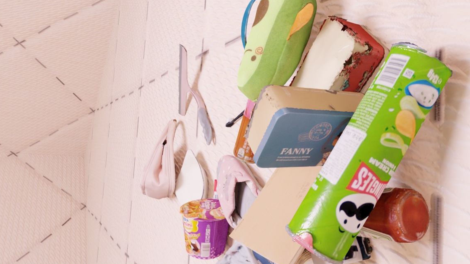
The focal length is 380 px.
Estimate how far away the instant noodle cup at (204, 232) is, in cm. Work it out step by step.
Opposite edges: (204, 198), (204, 259)
Actual size ≈ 12.9 cm
Apparent size = 259 - 198 = 61 px
Depth = focal length × actual size / apparent size = 380 × 12.9 / 61 = 80.4 cm
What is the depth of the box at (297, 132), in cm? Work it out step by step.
Opposite edges: (254, 161), (362, 94)
Actual size ≈ 15.7 cm
Apparent size = √((362 - 254)² + (161 - 94)²) = 127 px
Depth = focal length × actual size / apparent size = 380 × 15.7 / 127 = 47.0 cm
